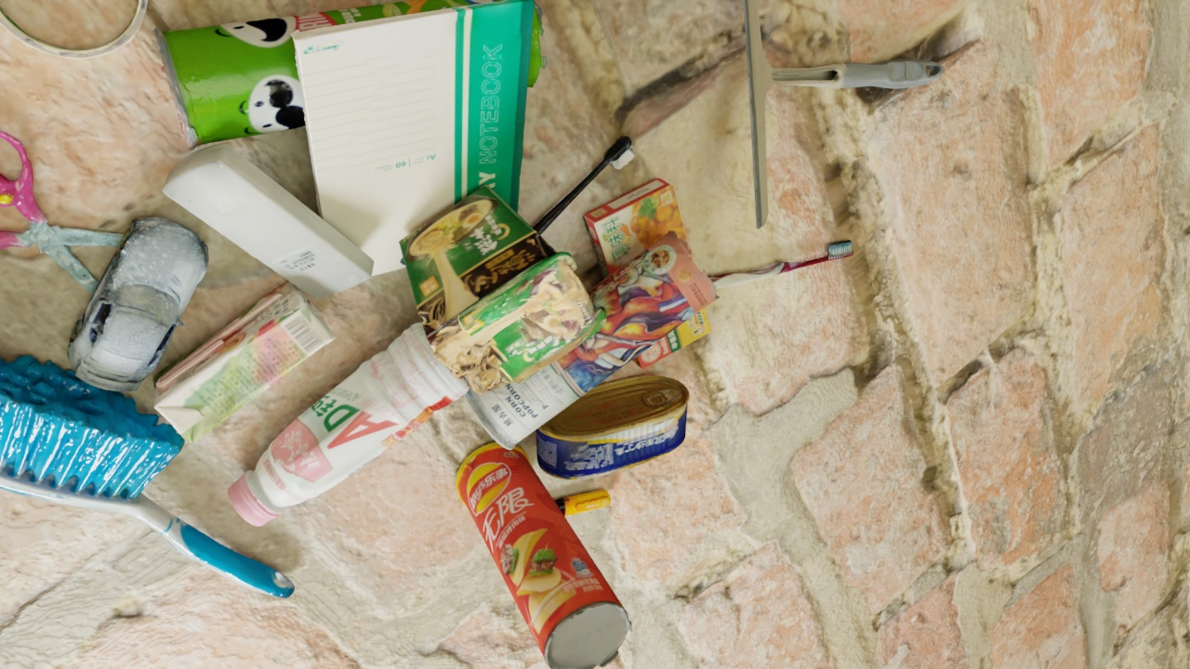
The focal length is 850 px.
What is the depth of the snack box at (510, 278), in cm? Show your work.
Opposite edges: (445, 210), (545, 366)
Real size across the view ≈ 13.6 cm
Size in the image = √((545 − 445)² + (366 − 210)²) = 185 px
Depth = focal length × real size ÷ size in the image = 850 × 13.6 ÷ 185 = 62.5 cm
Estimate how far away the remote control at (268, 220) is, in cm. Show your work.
Opposite edges: (180, 160), (357, 285)
Real size across the view ≈ 14.3 cm
Size in the image = √((357 − 180)² + (285 − 160)²) = 217 px
Depth = focal length × real size ÷ size in the image = 850 × 14.3 ÷ 217 = 56.0 cm
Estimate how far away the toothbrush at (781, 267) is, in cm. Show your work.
Opposite edges: (711, 282), (853, 247)
Real size across the view ≈ 14.0 cm
Size in the image = √((853 − 711)² + (282 − 247)²) = 146 px
Depth = focal length × real size ÷ size in the image = 850 × 14.0 ÷ 146 = 81.5 cm
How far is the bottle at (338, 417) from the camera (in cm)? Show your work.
Opposite edges: (239, 515), (438, 359)
Real size across the view ≈ 19.6 cm
Size in the image = √((438 − 239)² + (515 − 359)²) = 253 px
Depth = focal length × real size ÷ size in the image = 850 × 19.6 ÷ 253 = 65.8 cm
